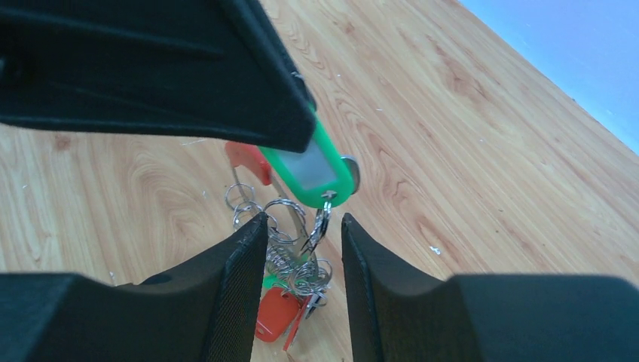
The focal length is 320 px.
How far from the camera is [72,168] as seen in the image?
0.851 feet

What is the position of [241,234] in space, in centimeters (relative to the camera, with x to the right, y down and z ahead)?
(-2.7, 2.0, 11.6)

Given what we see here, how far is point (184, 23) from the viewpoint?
0.071m

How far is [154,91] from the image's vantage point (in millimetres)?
80

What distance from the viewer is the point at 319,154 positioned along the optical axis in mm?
105

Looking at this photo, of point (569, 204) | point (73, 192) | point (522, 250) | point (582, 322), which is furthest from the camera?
point (569, 204)

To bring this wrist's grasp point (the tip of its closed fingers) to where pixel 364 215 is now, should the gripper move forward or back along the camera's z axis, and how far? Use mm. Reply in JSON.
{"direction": "forward", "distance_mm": 142}

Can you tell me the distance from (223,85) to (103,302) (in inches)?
2.27

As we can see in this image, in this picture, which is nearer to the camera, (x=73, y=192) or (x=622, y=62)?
(x=73, y=192)

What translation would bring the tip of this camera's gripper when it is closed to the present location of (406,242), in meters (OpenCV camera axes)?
(0.085, 0.036, 0.137)

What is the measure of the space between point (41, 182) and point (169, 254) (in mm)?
117

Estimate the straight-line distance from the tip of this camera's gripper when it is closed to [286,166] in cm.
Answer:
4.8

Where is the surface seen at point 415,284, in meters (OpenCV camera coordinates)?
(0.021, 0.022, 0.069)

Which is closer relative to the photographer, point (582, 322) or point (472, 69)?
point (582, 322)

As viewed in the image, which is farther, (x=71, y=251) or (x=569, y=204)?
(x=569, y=204)

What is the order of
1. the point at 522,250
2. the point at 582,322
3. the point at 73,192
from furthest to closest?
1. the point at 522,250
2. the point at 73,192
3. the point at 582,322

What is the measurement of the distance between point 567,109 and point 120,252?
1.812ft

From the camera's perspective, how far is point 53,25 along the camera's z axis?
0.064 meters

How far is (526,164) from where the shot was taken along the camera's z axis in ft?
1.210

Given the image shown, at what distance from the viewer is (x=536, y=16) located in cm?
48.1

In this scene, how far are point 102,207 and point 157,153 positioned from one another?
62 millimetres

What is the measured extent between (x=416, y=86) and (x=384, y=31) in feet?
0.352

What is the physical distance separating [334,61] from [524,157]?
9.82 inches

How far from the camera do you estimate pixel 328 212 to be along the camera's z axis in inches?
4.75

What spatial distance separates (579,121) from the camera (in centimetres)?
43.2

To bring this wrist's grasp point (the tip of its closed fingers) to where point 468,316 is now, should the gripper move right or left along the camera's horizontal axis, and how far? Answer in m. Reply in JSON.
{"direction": "right", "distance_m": 0.021}

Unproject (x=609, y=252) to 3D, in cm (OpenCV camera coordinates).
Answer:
(29.8, 7.4, 32.7)
